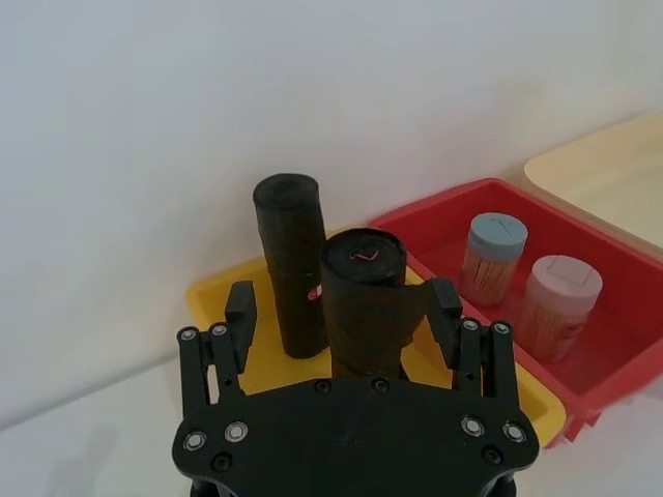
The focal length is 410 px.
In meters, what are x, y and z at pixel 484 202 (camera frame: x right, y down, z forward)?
(0.173, -0.046, 0.465)

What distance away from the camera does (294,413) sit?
0.318 feet

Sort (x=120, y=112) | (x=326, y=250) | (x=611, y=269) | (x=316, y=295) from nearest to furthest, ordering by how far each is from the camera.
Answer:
(x=326, y=250) → (x=120, y=112) → (x=316, y=295) → (x=611, y=269)

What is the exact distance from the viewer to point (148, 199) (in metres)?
0.29

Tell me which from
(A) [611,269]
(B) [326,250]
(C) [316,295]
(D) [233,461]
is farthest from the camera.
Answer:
(A) [611,269]

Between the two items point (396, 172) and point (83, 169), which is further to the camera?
point (396, 172)

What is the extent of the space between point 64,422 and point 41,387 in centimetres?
3.3

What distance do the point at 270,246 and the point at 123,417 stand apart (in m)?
0.19

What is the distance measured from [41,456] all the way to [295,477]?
31.5 cm

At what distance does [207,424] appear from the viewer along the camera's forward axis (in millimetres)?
94

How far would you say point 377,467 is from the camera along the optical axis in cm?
8.5

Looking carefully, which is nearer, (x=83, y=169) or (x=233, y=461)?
(x=233, y=461)

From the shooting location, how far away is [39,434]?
310mm

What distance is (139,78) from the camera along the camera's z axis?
259mm

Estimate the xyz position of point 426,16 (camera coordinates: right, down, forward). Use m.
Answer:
(0.077, -0.186, 0.333)

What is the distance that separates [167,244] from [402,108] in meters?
0.23

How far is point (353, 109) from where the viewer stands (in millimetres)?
342

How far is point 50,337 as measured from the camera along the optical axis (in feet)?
0.99

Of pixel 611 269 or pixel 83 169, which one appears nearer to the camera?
pixel 83 169

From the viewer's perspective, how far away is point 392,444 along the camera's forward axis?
91 millimetres

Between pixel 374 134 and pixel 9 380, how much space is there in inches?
13.66

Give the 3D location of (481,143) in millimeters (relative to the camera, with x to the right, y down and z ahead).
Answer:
(160, -107, 439)

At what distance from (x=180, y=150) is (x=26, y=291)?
0.14 m
